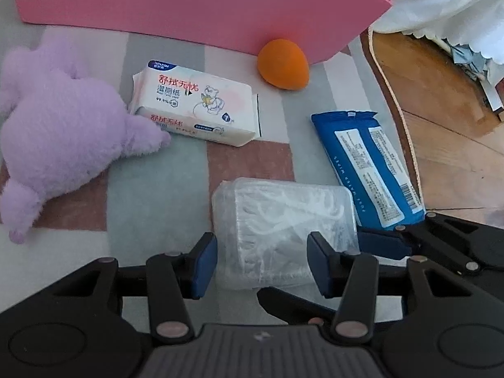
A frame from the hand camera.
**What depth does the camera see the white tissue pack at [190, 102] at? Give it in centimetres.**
18.6

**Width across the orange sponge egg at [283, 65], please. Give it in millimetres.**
42

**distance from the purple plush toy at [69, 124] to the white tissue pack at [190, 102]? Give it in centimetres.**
7.9

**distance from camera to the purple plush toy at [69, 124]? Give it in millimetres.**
129

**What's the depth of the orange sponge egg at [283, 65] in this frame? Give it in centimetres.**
23.3

